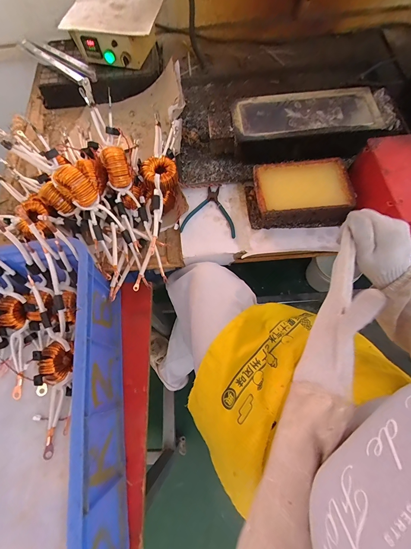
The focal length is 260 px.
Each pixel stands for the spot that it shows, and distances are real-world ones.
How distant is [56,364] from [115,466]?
221mm

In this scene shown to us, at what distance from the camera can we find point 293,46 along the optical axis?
939mm

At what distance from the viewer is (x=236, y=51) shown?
92.7 centimetres

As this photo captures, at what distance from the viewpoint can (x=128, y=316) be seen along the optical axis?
0.62 metres

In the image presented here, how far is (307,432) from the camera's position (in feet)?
0.87

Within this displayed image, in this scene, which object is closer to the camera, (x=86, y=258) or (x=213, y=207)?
(x=86, y=258)

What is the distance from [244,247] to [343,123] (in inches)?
15.06

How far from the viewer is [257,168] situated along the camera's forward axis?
593mm

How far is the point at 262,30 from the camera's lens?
0.92 m

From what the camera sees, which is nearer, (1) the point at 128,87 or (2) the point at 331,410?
(2) the point at 331,410

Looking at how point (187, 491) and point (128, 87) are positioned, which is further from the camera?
point (187, 491)

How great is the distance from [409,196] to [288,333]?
33.1 centimetres

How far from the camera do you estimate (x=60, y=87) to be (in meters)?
0.78

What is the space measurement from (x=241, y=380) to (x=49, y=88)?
95.4 centimetres

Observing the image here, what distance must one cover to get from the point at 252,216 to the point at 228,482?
1.689 feet

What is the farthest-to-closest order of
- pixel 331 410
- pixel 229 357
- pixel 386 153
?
pixel 386 153, pixel 229 357, pixel 331 410

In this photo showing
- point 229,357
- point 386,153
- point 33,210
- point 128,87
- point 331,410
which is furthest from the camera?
point 128,87

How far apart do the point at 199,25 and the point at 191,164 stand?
58.6 cm

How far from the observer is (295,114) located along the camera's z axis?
0.63 m

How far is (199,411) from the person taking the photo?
0.48 metres

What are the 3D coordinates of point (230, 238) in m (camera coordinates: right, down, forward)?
(0.057, -0.082, 0.600)

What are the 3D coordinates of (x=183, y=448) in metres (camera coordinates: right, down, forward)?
(-0.086, 0.671, 1.012)

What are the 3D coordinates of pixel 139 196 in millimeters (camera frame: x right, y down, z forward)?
(-153, -182, 610)
